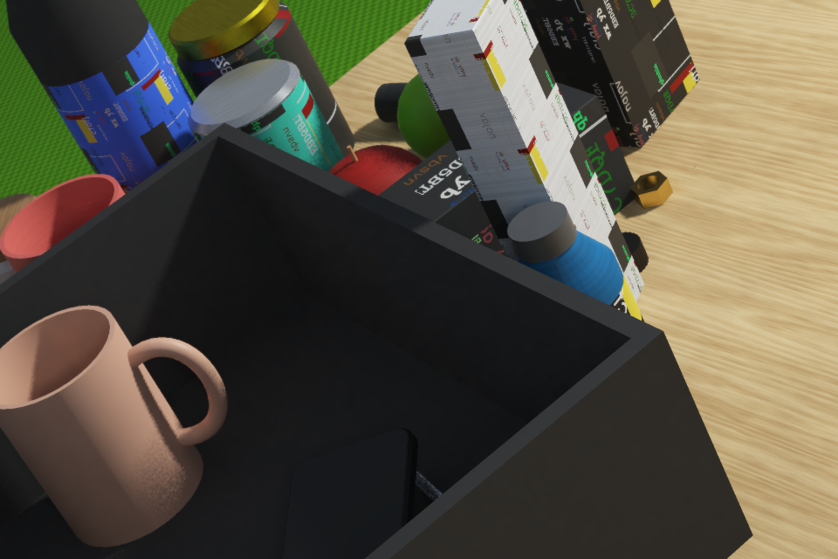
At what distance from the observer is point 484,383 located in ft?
3.265

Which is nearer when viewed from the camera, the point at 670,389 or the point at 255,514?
the point at 670,389

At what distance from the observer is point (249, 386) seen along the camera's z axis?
110.9 cm

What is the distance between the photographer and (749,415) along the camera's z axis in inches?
36.20

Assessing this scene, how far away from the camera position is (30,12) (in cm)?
115.2

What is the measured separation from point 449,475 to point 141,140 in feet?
1.123

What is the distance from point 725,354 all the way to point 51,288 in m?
0.373

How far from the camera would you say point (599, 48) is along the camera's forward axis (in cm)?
110.8

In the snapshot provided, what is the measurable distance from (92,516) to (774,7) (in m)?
0.523

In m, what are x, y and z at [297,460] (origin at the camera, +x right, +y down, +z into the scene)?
(-0.064, 0.096, 1.034)

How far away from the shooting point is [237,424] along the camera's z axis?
3.557 feet

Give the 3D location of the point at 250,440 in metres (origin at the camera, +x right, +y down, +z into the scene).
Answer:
(-0.092, 0.088, 1.066)

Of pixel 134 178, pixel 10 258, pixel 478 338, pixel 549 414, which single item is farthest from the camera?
pixel 134 178

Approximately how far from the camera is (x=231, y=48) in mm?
1205

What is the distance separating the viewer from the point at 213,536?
1011 mm

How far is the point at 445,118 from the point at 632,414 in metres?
0.211

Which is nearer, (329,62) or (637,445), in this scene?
(637,445)

